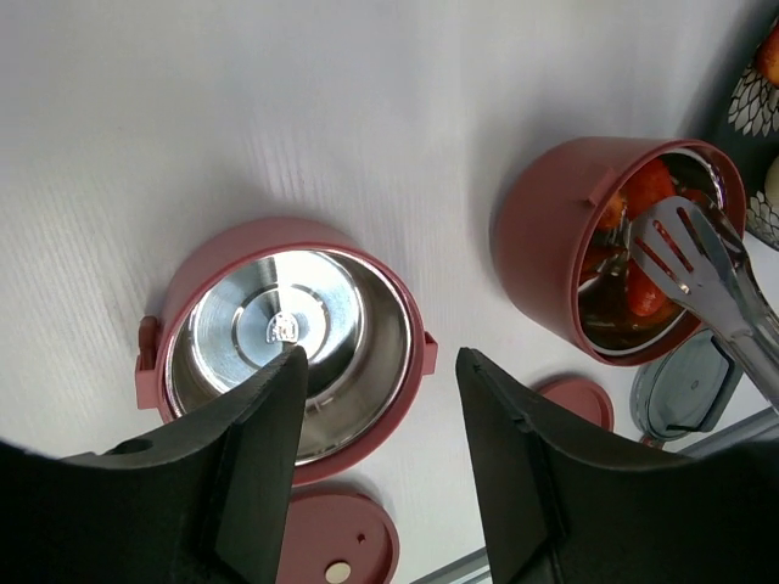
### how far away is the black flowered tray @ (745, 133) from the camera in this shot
40.6 cm

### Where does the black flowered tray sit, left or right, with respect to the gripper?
right

